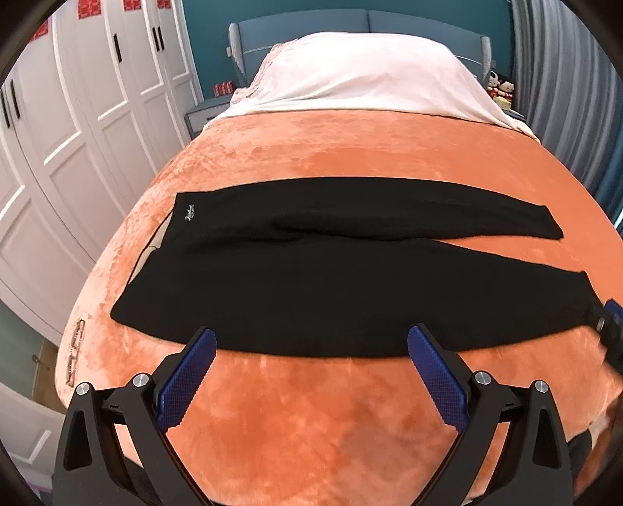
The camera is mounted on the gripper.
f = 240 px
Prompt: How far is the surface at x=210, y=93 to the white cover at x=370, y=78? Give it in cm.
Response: 151.4 cm

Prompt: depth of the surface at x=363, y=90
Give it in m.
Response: 0.823 m

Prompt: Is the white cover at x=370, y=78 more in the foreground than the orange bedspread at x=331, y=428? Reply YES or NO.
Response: NO

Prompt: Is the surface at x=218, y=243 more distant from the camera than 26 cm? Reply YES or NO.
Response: YES

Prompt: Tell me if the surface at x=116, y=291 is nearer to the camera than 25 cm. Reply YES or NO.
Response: NO

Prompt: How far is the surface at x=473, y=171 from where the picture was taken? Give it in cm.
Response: 49.9 cm

